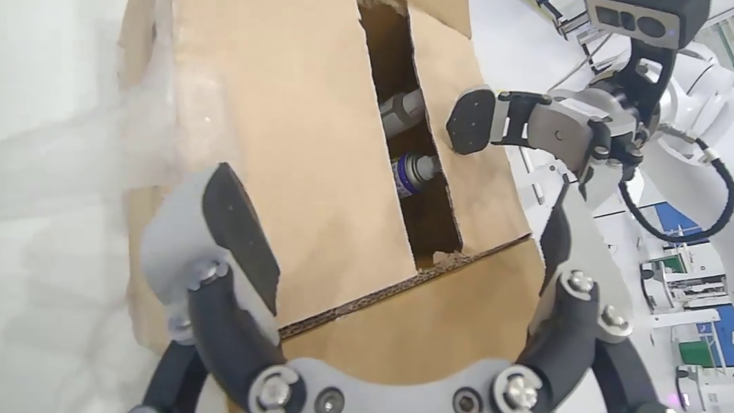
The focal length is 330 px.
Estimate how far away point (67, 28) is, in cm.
23.9
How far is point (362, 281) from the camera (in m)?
0.174
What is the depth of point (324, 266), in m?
0.160
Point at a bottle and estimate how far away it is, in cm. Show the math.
Location: (401, 109)
Edges: (394, 96), (410, 128)
Span in the image = sqrt((410 - 394)^2 + (128 - 96)^2) = 36 px
Physical span ≈ 3.7 cm
Distance = focal length * physical span / span in the image = 330 * 3.7 / 36 = 33.9 cm
